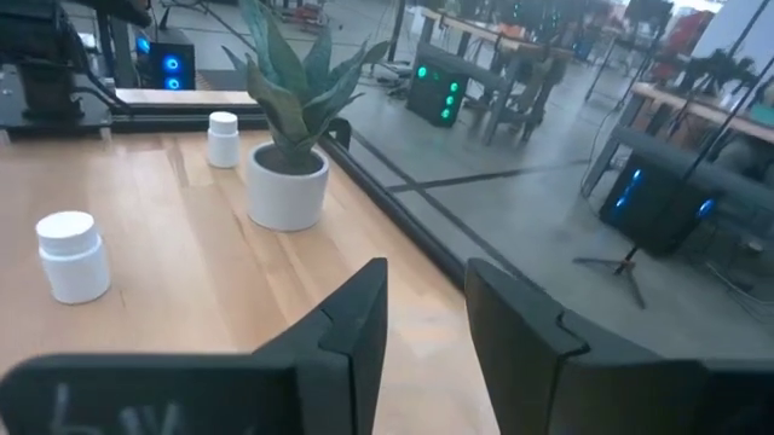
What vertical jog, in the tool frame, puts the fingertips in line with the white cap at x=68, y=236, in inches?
down 2.4
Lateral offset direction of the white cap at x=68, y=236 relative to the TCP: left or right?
left
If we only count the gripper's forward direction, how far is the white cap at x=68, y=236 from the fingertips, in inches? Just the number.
6.8
